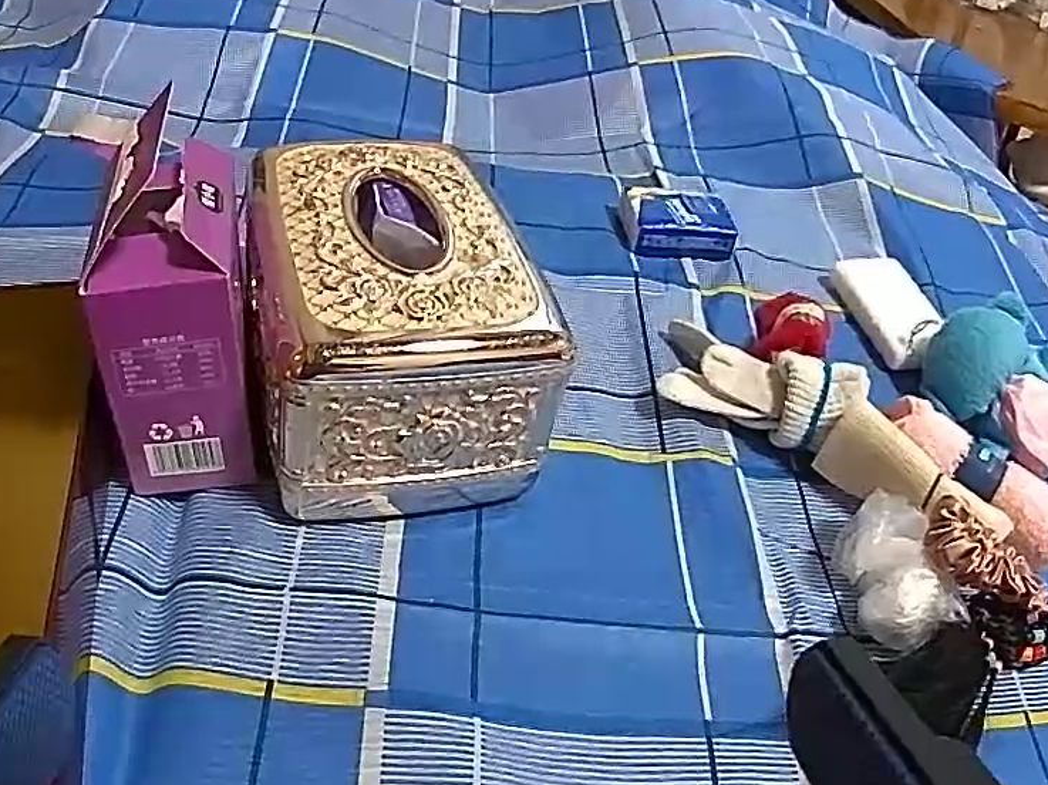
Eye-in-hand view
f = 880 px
If I poke the teal plush toy on its right side, will it slide toward the centre of the photo?

yes

Which of the small blue packet @ 678,222 or the teal plush toy would a right-to-left scan of the image pass over first?

the teal plush toy

To bring the striped knit glove to the middle of the view, should the image content be dragged right or left?

left

Would shoving the purple carton @ 171,343 rightward bring it closer to the middle of the picture?

yes

If you stood in front of the camera looking at it, would the striped knit glove be on your right?

no

